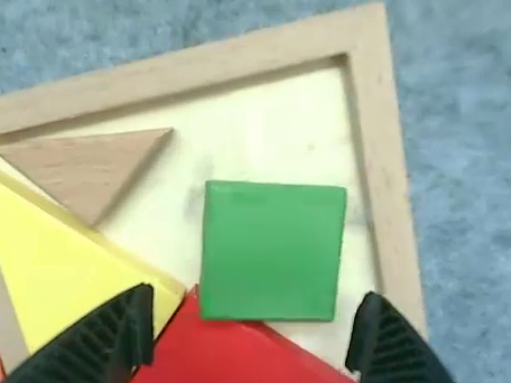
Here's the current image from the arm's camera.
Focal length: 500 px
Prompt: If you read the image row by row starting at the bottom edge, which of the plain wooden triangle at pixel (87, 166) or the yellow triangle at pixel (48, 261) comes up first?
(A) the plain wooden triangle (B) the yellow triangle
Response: B

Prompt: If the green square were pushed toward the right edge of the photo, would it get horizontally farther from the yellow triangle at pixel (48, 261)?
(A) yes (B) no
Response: A

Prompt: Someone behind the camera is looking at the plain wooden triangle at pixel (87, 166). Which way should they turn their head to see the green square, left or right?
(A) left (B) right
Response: B

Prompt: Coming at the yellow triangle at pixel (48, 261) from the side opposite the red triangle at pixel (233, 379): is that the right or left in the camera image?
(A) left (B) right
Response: A

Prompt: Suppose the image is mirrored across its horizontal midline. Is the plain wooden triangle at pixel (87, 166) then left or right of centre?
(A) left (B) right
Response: A

